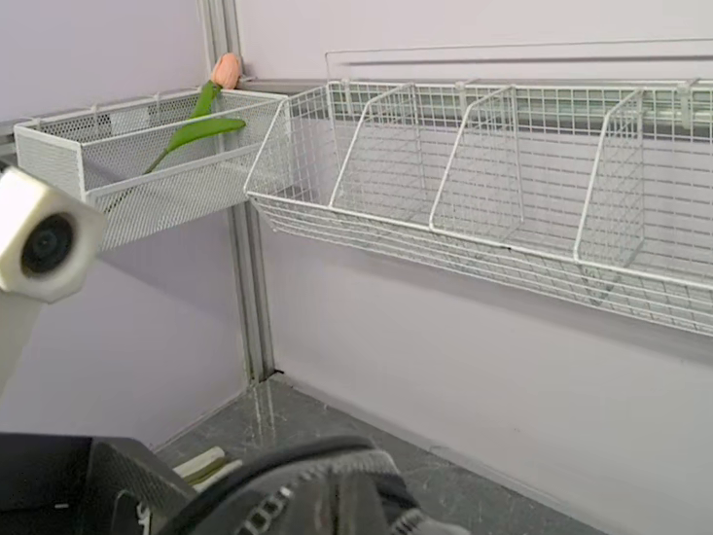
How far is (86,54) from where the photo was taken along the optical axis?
71.5 centimetres

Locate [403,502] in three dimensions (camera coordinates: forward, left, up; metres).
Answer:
(0.107, -0.007, -0.032)

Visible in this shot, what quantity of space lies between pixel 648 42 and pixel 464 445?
1.516 ft

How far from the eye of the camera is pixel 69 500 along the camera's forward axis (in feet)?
0.657

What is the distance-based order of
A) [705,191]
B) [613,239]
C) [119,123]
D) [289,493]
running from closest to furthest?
[289,493] < [705,191] < [613,239] < [119,123]

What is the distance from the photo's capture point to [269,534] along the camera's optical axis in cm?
8.5

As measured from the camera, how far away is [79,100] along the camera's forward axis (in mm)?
718

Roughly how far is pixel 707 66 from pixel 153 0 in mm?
612

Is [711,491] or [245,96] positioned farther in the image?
[245,96]

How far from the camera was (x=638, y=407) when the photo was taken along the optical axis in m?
0.642

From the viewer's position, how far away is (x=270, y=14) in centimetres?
77.5

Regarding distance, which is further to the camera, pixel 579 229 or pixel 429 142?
pixel 429 142

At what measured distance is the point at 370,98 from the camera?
711 millimetres

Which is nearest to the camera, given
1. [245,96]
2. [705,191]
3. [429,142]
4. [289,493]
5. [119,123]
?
[289,493]

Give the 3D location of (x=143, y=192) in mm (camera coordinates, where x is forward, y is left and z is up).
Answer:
(651, 217, 75)

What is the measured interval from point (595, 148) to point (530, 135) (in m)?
0.061

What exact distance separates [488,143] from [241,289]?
1.470 ft

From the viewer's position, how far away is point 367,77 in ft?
2.314

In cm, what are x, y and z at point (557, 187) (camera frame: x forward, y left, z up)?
(61.4, -18.6, 7.4)

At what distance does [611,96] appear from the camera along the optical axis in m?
0.541

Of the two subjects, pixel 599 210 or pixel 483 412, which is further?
pixel 483 412

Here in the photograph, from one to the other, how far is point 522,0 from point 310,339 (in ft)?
1.690

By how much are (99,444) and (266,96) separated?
2.081ft
